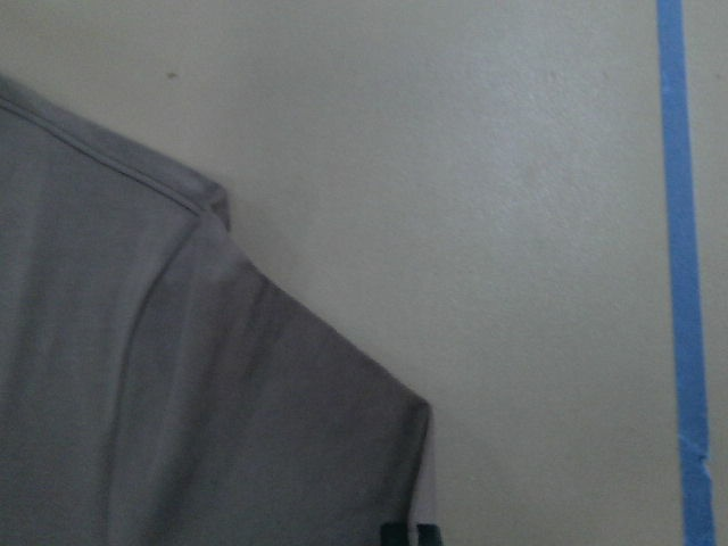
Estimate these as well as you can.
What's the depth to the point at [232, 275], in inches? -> It's roughly 8 in from the lens.
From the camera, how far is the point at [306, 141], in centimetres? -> It's about 22 cm away.
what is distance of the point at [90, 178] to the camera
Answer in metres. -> I'd estimate 0.23 m.
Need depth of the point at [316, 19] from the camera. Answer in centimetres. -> I'd say 24 cm.
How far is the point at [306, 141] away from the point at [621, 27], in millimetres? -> About 141 mm apart.
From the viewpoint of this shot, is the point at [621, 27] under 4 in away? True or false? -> False.
